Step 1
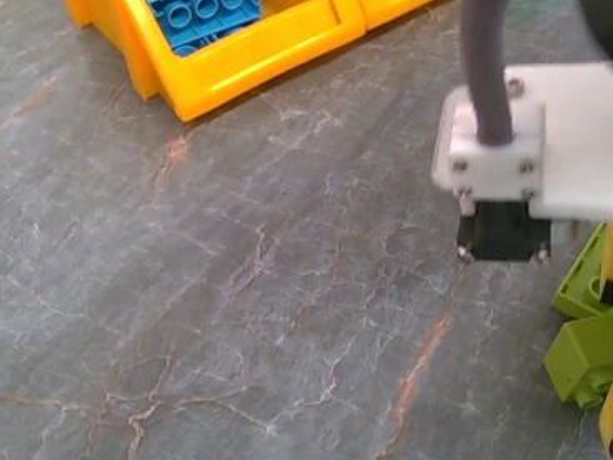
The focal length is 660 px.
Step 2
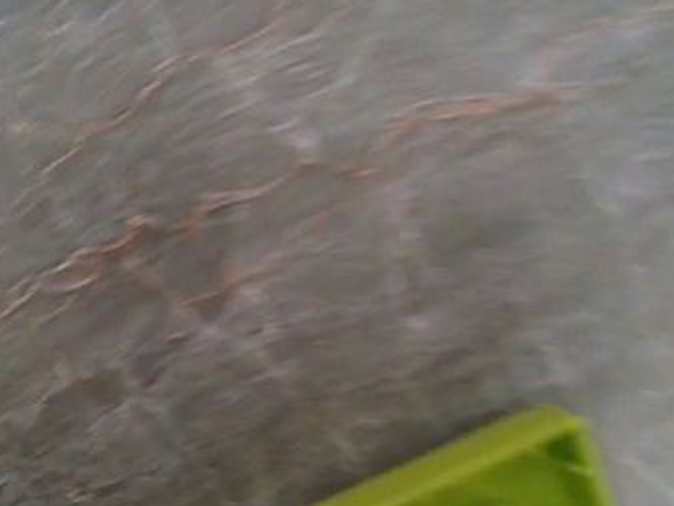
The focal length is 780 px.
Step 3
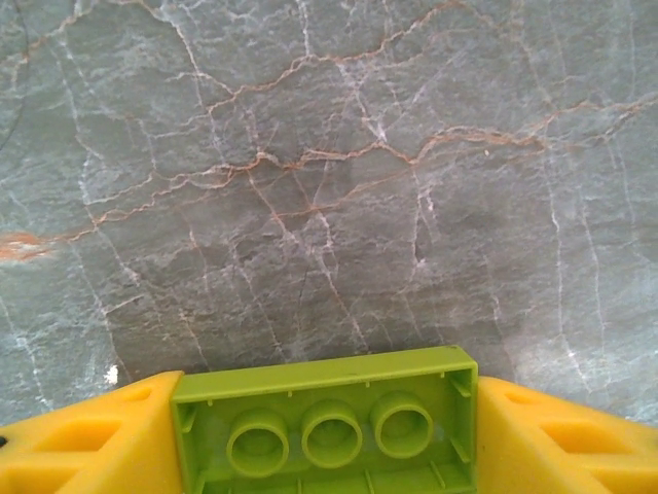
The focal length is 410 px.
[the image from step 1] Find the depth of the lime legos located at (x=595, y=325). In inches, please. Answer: about 9.5 inches
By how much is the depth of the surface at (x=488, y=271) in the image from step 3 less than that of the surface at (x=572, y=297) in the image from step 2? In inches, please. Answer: 1.1 inches
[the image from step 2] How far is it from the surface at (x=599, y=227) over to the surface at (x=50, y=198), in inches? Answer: about 3.2 inches
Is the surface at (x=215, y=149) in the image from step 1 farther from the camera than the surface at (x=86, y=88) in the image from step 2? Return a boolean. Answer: true
